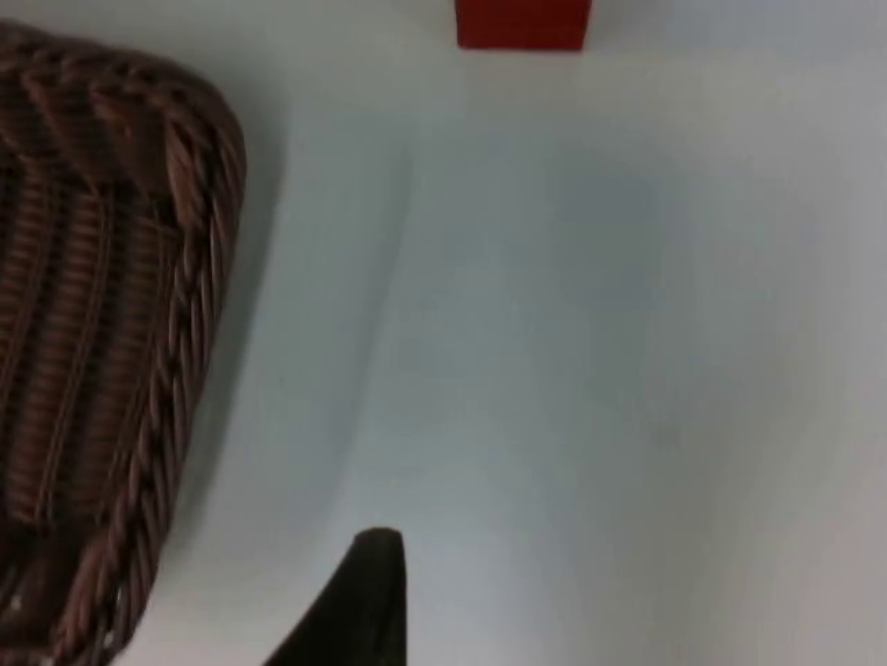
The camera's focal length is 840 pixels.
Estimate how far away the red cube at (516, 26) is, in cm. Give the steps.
Physical span ≈ 4.7 cm
Opposite edges: (456, 26), (586, 26)
Span in the image = 586 − 456 = 130 px
Depth = focal length × physical span / span in the image = 840 × 4.7 / 130 = 30.4 cm
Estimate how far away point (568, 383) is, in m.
0.309
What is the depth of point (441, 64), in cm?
32.9
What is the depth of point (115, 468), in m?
0.300
